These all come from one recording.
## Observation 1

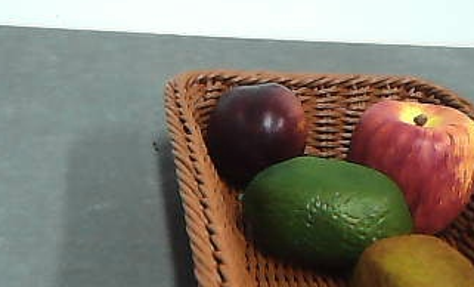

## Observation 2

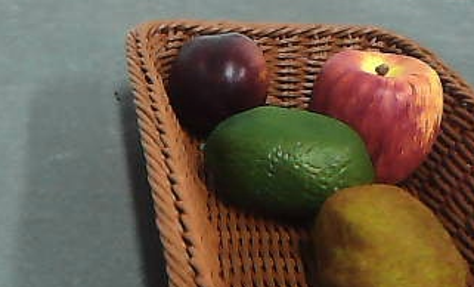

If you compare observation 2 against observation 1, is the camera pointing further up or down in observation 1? Up
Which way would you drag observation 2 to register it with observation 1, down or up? Down
